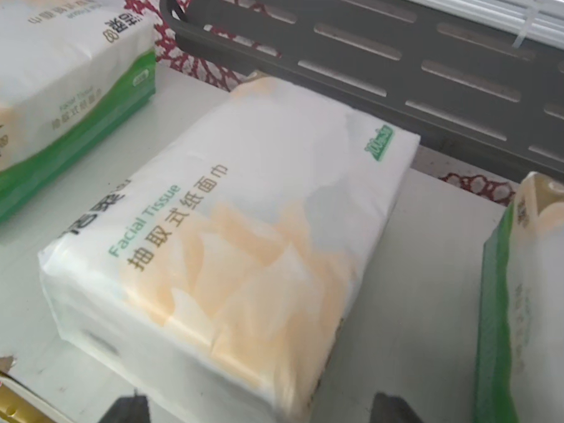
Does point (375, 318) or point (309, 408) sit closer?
point (309, 408)

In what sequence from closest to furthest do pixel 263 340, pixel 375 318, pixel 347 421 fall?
pixel 263 340
pixel 347 421
pixel 375 318

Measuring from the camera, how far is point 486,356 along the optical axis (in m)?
0.17

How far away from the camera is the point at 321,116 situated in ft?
0.59

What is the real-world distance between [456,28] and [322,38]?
4.06 inches

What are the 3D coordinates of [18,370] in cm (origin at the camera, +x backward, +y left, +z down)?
(-14.7, 9.5, 5.3)

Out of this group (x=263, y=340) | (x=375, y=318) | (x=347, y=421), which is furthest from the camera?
(x=375, y=318)

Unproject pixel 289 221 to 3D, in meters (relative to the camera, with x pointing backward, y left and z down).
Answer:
(-0.135, -0.002, 0.003)

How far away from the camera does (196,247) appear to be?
0.401ft

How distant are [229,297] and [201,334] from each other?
1.2cm

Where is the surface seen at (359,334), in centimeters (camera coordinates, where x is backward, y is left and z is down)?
(-18.3, -3.2, 4.8)

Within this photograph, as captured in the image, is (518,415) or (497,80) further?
(497,80)

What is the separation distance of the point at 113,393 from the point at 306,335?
7.9cm

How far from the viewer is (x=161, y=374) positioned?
0.424ft

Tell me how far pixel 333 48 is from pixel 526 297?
0.25 m

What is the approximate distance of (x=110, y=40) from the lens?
0.20 metres

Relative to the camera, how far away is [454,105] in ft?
1.05

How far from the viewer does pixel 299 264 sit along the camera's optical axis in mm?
126

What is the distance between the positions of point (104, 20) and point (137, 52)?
0.02 m

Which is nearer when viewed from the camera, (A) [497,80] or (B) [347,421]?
(B) [347,421]

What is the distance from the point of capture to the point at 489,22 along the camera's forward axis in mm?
319

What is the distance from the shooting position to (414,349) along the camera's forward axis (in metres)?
0.18

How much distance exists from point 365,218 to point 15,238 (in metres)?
0.15
